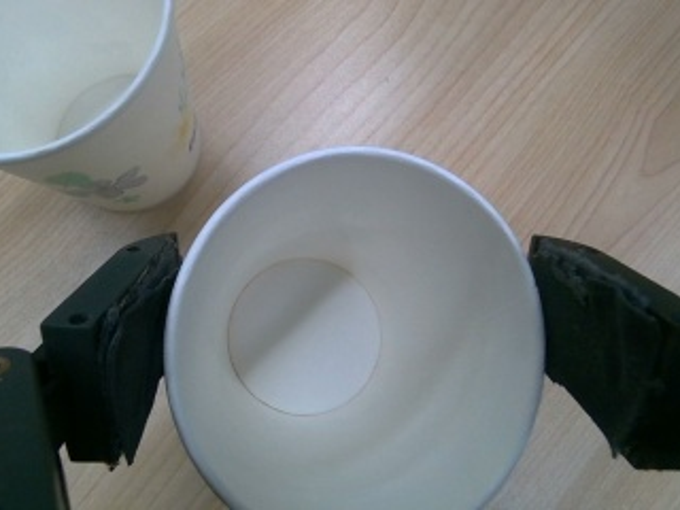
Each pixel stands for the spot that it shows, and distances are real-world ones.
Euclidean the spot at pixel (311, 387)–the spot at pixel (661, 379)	11.0cm
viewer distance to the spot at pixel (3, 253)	15.9cm
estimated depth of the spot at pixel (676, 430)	7.1cm
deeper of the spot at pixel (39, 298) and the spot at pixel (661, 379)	the spot at pixel (39, 298)
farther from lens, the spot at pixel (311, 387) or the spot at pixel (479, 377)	the spot at pixel (311, 387)
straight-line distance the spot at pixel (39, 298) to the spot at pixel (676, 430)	18.0cm
